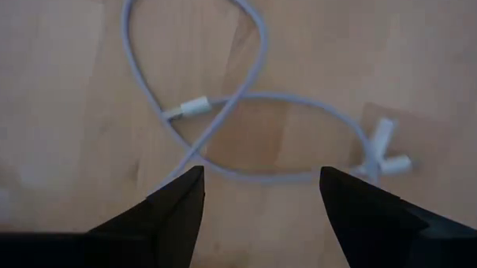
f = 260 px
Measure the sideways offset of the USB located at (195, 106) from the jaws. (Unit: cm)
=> About 4 cm to the left.
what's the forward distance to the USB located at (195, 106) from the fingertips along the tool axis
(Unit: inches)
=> About 2 in, forward only.
